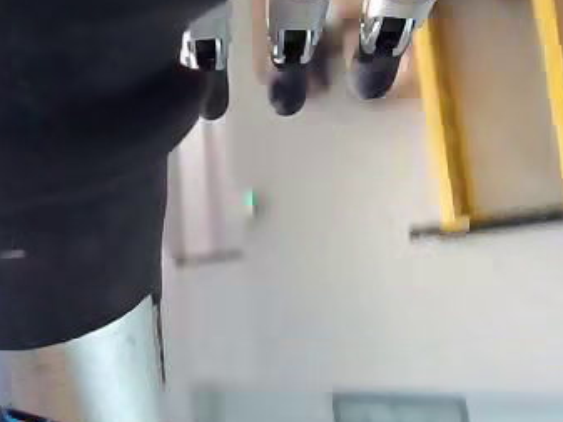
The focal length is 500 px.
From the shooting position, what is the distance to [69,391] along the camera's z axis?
2.34 inches

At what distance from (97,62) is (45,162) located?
0.012 meters

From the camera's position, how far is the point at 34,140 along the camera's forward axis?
4.9 centimetres

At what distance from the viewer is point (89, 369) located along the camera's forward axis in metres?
0.060

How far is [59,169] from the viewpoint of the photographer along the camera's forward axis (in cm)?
5.1

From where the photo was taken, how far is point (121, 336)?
2.44 inches

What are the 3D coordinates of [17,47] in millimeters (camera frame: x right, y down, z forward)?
(-24, -15, 44)

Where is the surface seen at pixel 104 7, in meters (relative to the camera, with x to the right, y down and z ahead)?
(-0.016, -0.019, 0.045)

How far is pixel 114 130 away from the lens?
0.052 m

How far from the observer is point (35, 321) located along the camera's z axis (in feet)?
0.186

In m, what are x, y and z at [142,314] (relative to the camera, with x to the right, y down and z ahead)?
(-0.018, 0.014, 0.065)

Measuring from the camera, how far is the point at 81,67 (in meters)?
0.047

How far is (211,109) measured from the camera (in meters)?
0.189
